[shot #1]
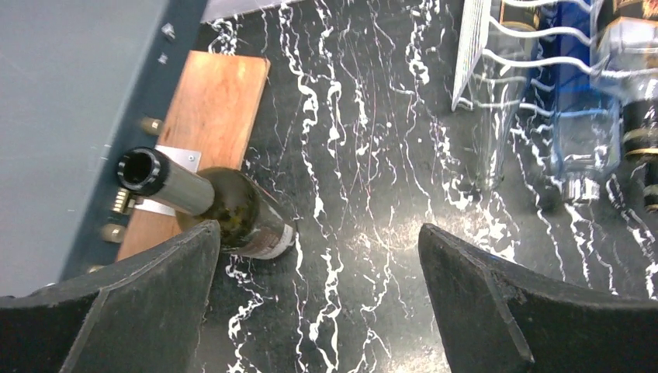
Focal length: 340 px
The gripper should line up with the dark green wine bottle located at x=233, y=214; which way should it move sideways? left
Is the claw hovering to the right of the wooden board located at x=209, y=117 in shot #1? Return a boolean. True
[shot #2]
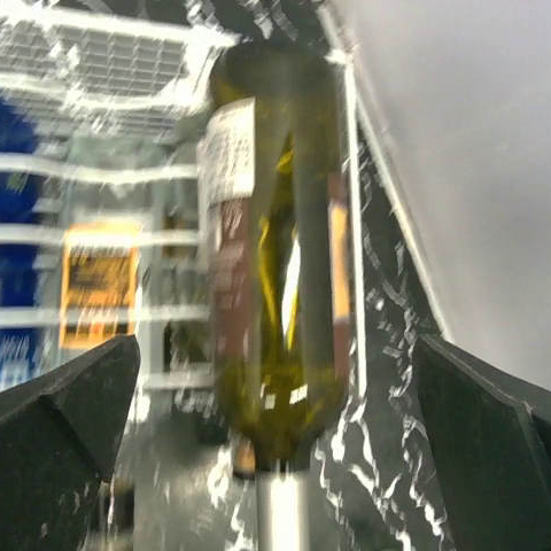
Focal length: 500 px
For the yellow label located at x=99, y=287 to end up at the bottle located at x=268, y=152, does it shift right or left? right
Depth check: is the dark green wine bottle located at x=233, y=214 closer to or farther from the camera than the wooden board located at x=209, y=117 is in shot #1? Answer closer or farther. closer
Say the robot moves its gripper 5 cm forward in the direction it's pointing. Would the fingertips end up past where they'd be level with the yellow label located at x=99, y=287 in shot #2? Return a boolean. False
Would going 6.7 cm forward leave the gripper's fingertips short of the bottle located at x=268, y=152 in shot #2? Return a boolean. True
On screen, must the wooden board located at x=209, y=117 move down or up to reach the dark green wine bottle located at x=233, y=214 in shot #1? down
